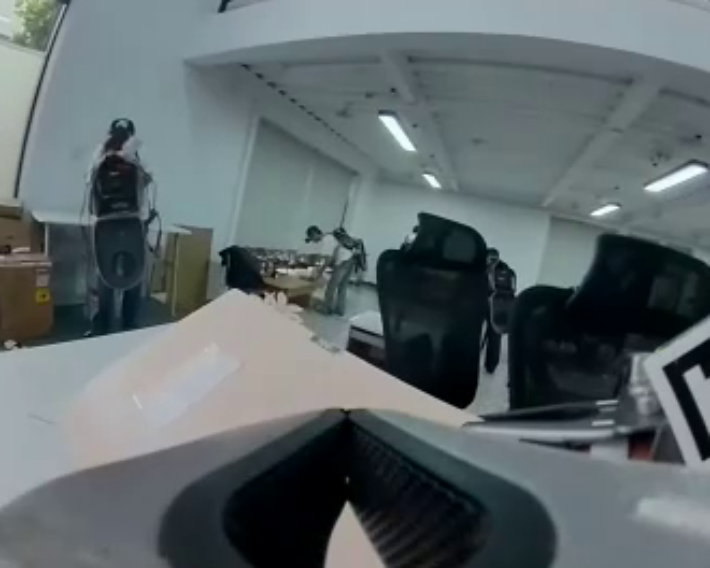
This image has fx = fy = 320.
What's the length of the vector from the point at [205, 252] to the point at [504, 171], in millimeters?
approx 3999 millimeters
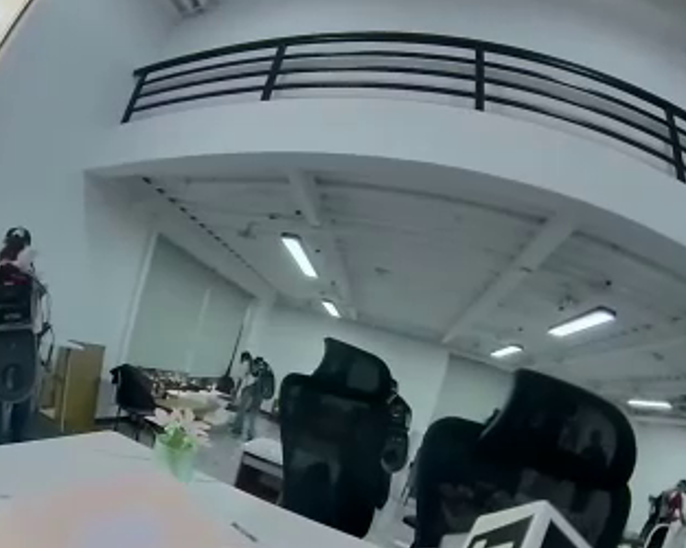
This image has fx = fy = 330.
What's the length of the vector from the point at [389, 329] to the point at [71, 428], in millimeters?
approx 4358 millimeters
